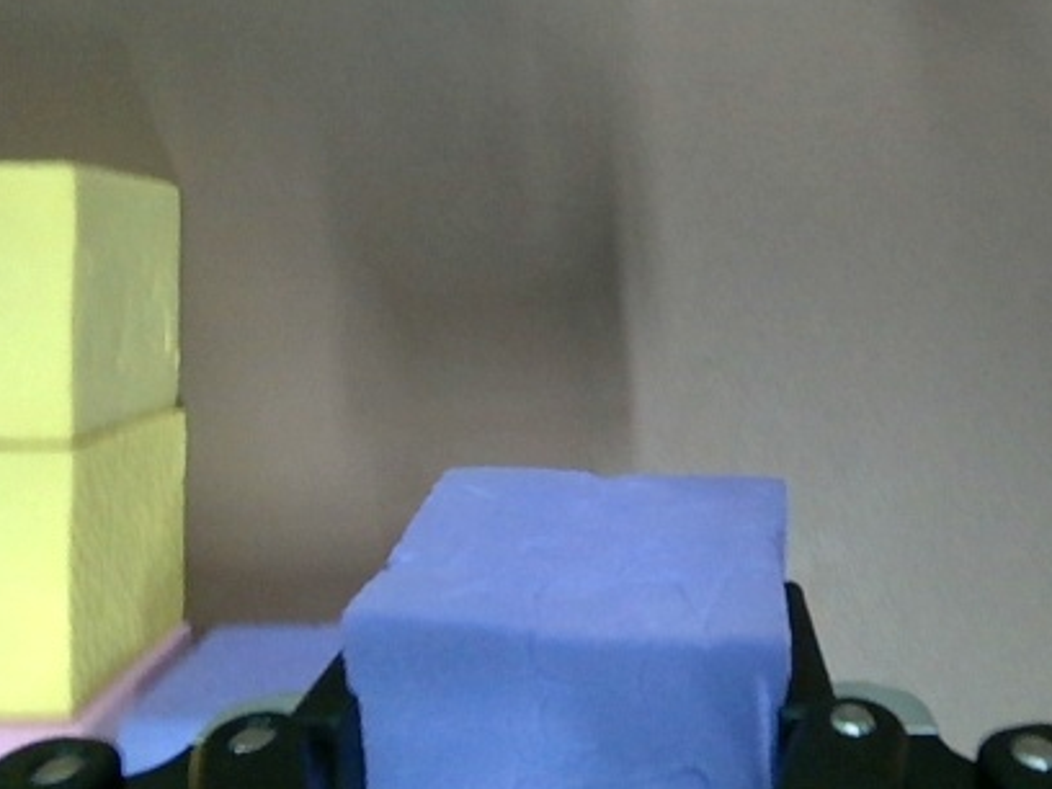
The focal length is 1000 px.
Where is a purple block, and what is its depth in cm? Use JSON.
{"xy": [565, 643], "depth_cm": 12.1}
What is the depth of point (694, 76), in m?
0.285
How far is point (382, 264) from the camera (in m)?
0.280
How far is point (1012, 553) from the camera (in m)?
0.290
